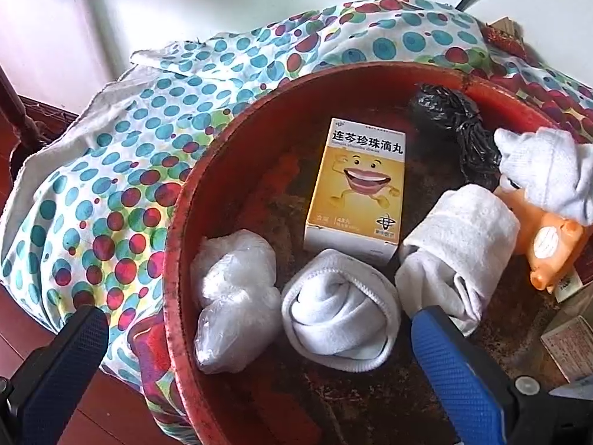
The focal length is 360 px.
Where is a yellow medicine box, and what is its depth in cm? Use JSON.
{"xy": [354, 212], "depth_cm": 19.0}
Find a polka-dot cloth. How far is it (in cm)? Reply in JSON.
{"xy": [92, 236], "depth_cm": 35.1}
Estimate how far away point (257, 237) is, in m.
0.187
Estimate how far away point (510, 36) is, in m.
0.335
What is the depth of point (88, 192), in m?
0.375
